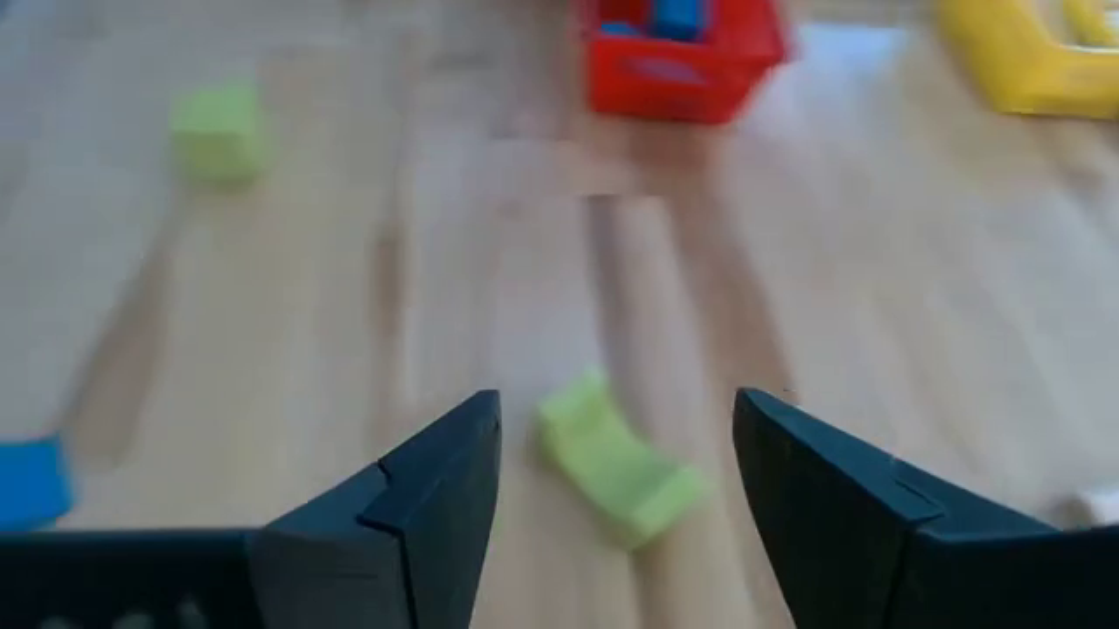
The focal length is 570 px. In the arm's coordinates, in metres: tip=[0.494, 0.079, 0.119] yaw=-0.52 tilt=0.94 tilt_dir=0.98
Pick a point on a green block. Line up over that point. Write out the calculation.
Green block: at (635, 483)
Going straight down, the gripper lands at: (565, 542)
Gap right in the picture ≈ 0.025 m
Gap up in the picture ≈ 0.019 m
Picture right, in the arm's axes = (cos(yaw), sin(yaw)) = (cos(-0.52), sin(-0.52)) = (0.868, -0.497)
Picture up, in the arm's axes = (-sin(yaw), cos(yaw)) = (0.497, 0.868)
Move = gap right × picture right + gap up × picture up = 0.025 × (0.868, -0.497) + 0.019 × (0.497, 0.868) = (0.031, 0.004) m
New position = tip + move = (0.494, 0.079) + (0.031, 0.004) = (0.525, 0.083) m
Length of the move = √(0.031² + 0.004²) = 0.031 m
Lined up before moving (within 0.02 m)? 0.031 ≥ 0.02, so no
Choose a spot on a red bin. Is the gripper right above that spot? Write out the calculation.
Red bin: at (667, 79)
Going straight down, the gripper lands at: (565, 542)
Gap right in the picture ≈ 0.049 m
Gap up in the picture ≈ 0.232 m
Picture right, in the arm's axes = (cos(yaw), sin(yaw)) = (cos(-0.52), sin(-0.52)) = (0.868, -0.497)
Picture up, in the arm's axes = (-sin(yaw), cos(yaw)) = (0.497, 0.868)
Move = gap right × picture right + gap up × picture up = 0.049 × (0.868, -0.497) + 0.232 × (0.497, 0.868) = (0.158, 0.177) m
New position = tip + move = (0.494, 0.079) + (0.158, 0.177) = (0.652, 0.256) m
Length of the move = √(0.158² + 0.177²) = 0.237 m
Lined up (within 0.02 m)? 0.237 ≥ 0.02, so no
